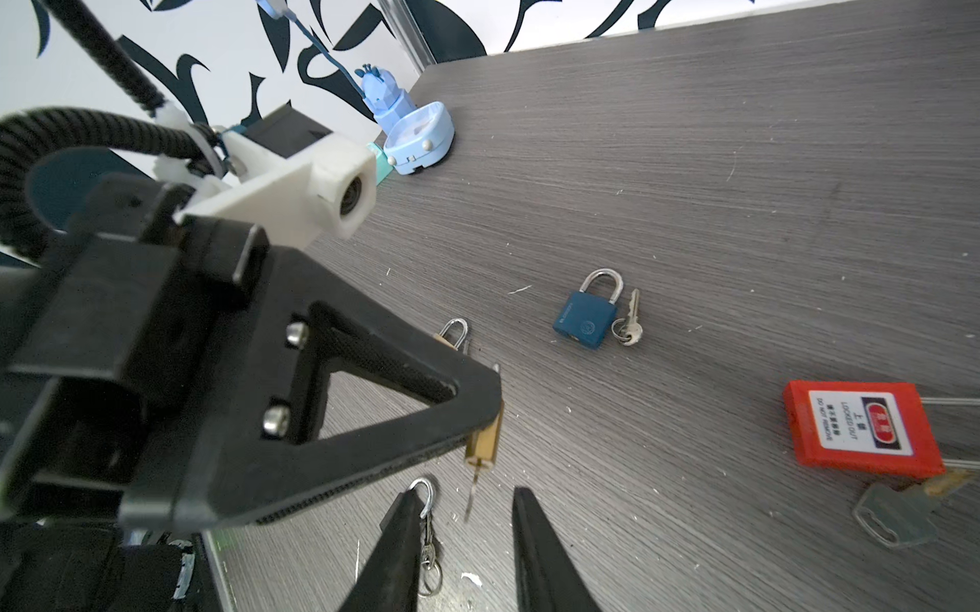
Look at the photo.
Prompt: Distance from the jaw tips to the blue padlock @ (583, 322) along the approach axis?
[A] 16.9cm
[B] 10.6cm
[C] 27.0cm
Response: [A]

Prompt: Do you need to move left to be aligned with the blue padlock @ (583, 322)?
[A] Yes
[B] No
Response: [B]

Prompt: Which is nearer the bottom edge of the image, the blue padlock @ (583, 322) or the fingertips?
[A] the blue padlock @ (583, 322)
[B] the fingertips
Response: [B]

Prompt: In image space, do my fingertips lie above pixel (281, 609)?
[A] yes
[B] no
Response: [A]

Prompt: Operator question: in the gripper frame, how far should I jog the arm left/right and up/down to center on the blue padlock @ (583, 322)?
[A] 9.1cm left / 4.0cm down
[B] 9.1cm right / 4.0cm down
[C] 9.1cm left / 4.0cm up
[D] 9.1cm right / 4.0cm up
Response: [B]

